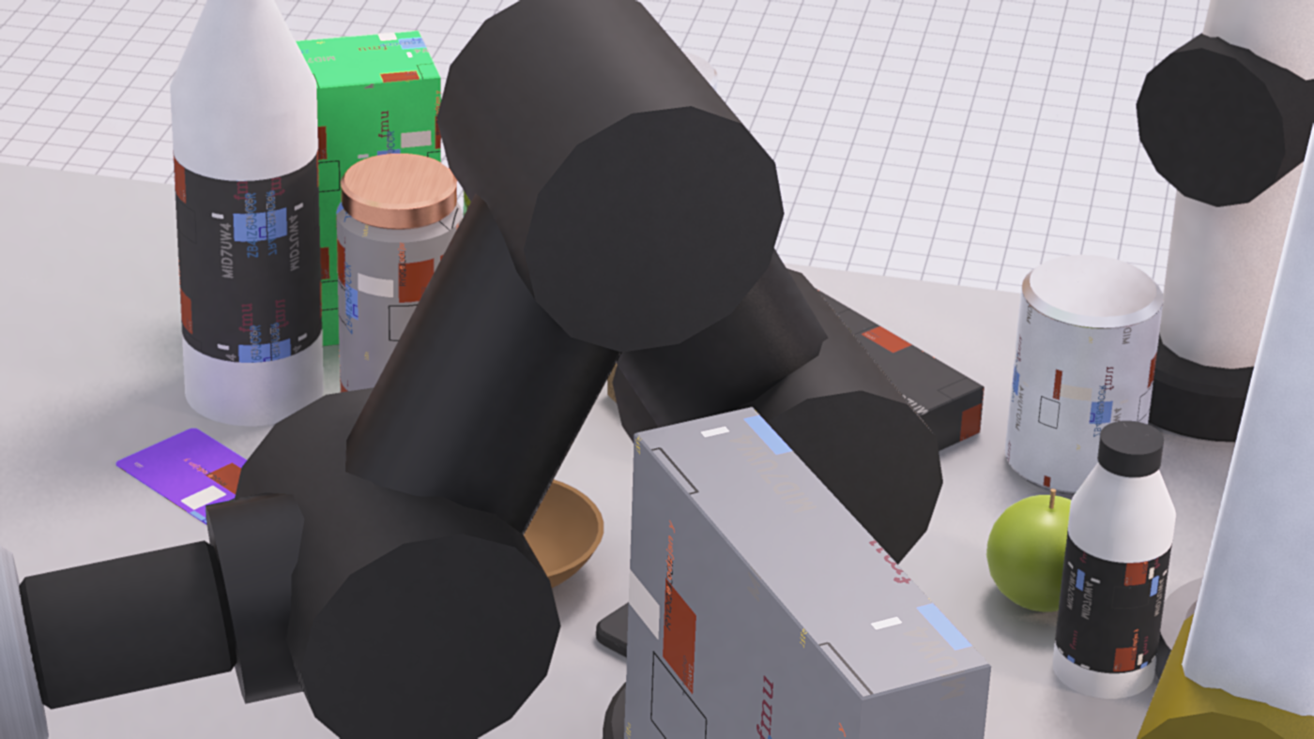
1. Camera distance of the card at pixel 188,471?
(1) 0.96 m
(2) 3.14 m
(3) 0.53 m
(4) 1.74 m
(4)
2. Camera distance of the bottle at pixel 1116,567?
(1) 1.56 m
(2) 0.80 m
(1)
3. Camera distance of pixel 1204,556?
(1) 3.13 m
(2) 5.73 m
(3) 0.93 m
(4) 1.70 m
(4)
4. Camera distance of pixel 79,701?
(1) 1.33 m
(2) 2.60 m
(1)
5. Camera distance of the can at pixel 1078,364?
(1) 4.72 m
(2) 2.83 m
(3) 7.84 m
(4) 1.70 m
(4)
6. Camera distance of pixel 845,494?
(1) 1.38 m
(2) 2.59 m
(1)
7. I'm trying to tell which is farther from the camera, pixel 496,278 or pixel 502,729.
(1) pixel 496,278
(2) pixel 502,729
(2)
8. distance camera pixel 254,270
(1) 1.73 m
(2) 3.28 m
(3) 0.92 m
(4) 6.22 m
(1)
